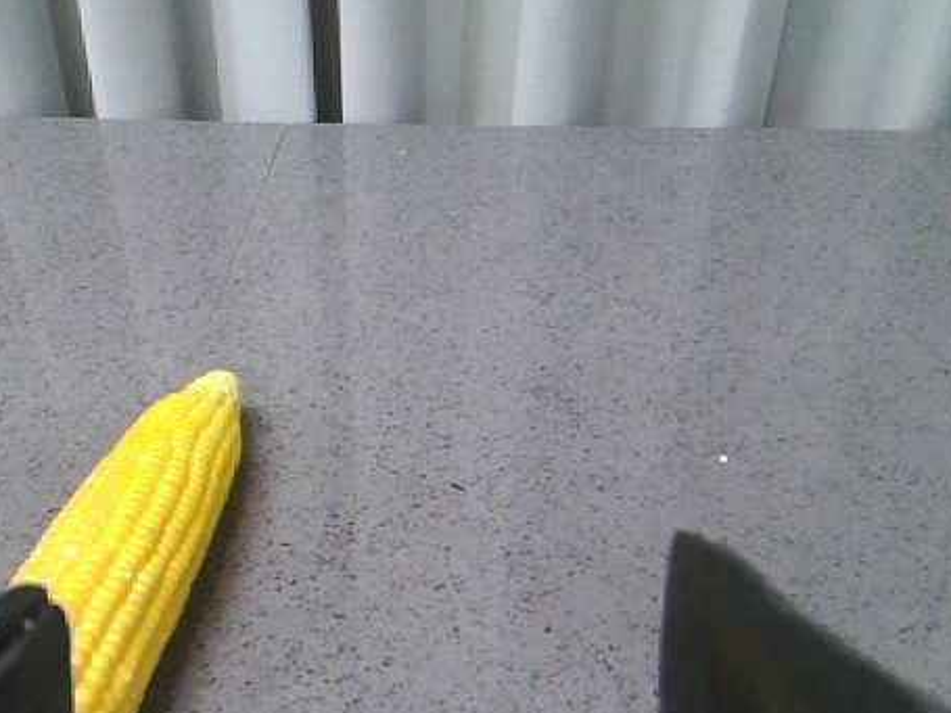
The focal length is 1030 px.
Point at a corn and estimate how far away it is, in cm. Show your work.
Pixel: (120, 555)
Edge pixels: (47, 532), (186, 594)
Size in pixels = √((186 - 47)² + (594 - 532)²) = 152 px
Real size ≈ 4.8 cm
Depth = focal length · real size / size in pixels = 1030 · 4.8 / 152 = 32.5 cm
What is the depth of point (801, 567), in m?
0.360
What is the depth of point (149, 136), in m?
0.675
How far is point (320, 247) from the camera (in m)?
0.553
